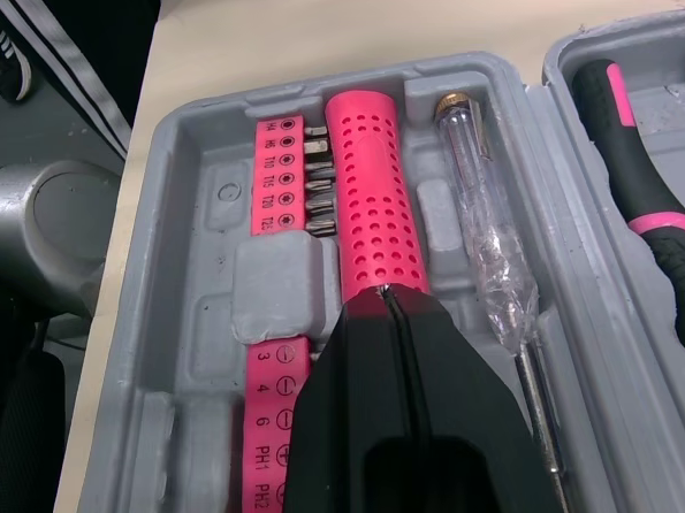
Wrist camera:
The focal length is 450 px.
Tell me which of the point at (51,177) and the point at (619,43) sits nearer to the lens.
Answer:
The point at (619,43)
Need to know the nearer one: the point at (220,254) or the point at (593,347).
Answer:
The point at (593,347)
The point at (577,130) vs the point at (113,503), which is nearer the lens?
Answer:
The point at (113,503)
I'd like the distance from the camera to the point at (222,130).
Answer:
About 15.9 cm
Any idea how far the point at (619,43) is from the point at (51,177)?
Answer:
About 28.1 cm
